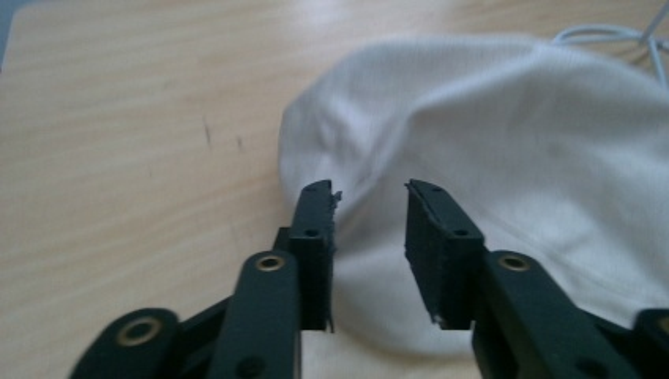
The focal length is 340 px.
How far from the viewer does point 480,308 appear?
7.2 cm

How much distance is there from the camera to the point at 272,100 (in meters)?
0.282

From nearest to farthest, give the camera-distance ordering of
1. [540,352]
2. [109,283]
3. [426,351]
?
[540,352]
[426,351]
[109,283]

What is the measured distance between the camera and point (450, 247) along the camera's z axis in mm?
73

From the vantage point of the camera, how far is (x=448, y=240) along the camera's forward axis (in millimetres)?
73

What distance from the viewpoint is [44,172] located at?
9.10 inches

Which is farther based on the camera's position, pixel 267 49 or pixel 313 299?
pixel 267 49

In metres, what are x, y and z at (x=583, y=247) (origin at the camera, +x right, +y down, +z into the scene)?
(0.127, 0.029, 0.174)

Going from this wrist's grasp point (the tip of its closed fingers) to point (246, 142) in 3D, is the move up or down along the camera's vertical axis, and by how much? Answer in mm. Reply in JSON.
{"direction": "up", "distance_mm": 30}

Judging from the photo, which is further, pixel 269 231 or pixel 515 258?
pixel 269 231

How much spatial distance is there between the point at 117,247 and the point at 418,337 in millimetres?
175

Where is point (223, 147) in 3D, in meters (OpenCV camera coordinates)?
(-0.081, -0.031, 0.249)

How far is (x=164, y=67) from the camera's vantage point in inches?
12.08

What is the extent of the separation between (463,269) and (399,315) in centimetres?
10.1

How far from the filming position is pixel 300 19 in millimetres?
364

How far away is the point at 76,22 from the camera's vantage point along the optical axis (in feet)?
1.152

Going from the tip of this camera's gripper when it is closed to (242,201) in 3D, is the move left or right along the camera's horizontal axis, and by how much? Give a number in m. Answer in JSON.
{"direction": "left", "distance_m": 0.064}

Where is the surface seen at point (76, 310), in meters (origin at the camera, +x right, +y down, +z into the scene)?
(-0.134, 0.063, 0.176)

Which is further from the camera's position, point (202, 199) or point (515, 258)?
point (202, 199)

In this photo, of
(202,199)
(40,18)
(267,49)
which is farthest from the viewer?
(40,18)

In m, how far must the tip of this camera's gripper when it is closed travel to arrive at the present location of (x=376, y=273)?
0.074

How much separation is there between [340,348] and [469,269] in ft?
0.375

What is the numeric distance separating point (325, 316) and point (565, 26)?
436 mm

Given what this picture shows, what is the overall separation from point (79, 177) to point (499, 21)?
1.371ft

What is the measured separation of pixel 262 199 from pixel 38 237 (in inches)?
5.21

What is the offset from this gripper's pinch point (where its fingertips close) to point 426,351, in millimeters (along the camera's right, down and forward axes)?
(40, 83, 57)

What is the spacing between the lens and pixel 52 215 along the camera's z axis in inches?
8.30
